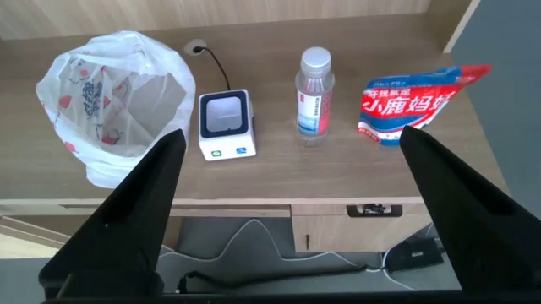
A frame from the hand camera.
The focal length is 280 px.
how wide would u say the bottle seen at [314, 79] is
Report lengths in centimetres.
4.8
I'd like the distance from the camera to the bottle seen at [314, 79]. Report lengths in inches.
14.5
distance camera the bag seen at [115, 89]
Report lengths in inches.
23.9
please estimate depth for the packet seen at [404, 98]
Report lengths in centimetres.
42.0
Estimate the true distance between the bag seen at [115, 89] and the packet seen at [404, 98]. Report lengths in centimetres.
58.4
